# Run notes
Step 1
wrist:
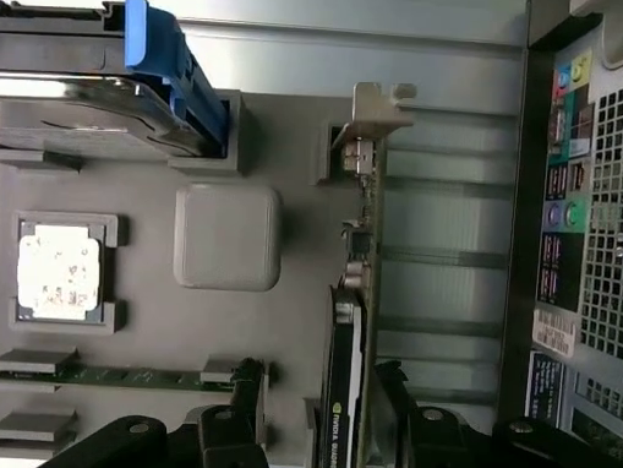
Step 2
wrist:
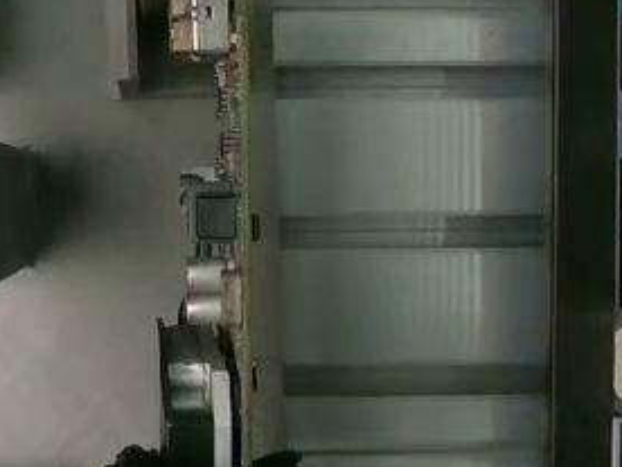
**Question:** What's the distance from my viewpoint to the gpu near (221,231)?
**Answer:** 157 mm.

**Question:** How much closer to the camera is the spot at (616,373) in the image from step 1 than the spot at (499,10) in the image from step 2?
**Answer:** 48 mm.

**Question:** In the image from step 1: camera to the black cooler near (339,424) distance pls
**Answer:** 200 mm.

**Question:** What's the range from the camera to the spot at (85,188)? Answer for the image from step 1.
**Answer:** 264 mm.

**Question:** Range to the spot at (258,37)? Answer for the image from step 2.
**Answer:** 233 mm.

